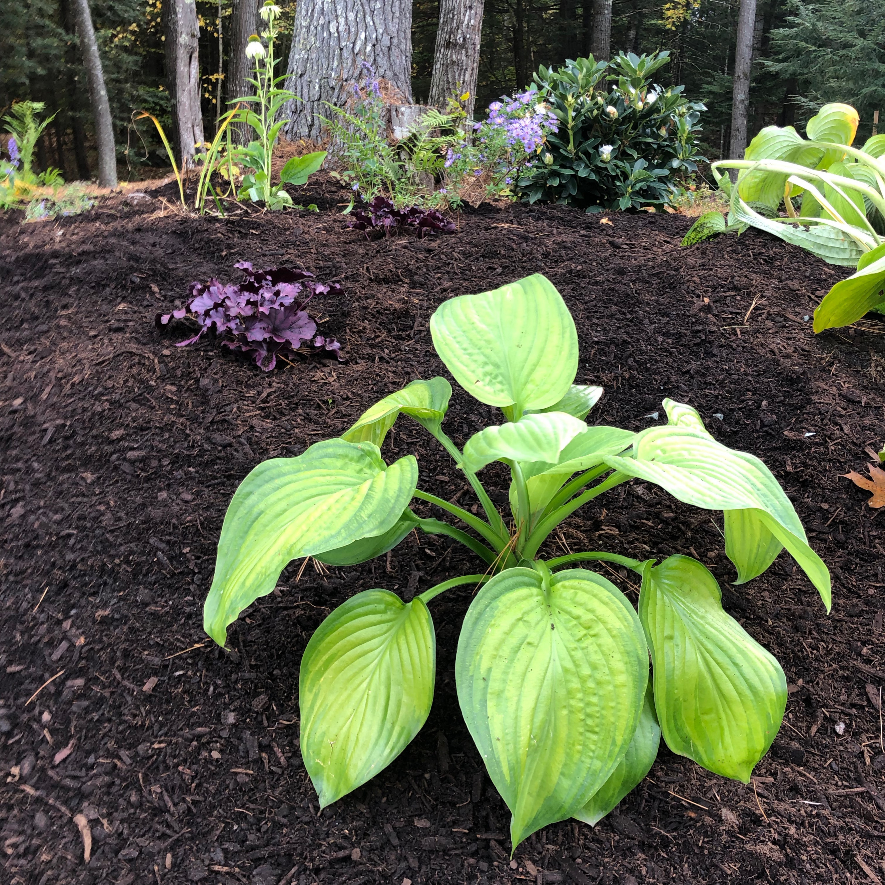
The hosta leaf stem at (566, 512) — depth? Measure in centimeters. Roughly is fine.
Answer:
100 cm.
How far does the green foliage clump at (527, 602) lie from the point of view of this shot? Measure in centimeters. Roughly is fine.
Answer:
Close to 83 cm.
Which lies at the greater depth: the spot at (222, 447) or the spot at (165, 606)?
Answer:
My answer is the spot at (222, 447).
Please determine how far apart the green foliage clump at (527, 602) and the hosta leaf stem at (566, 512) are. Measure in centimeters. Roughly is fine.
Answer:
~19 cm
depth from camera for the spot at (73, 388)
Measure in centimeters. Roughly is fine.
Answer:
The depth is 136 cm.
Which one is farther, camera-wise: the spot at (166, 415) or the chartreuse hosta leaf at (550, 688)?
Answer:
The spot at (166, 415) is the farther one.
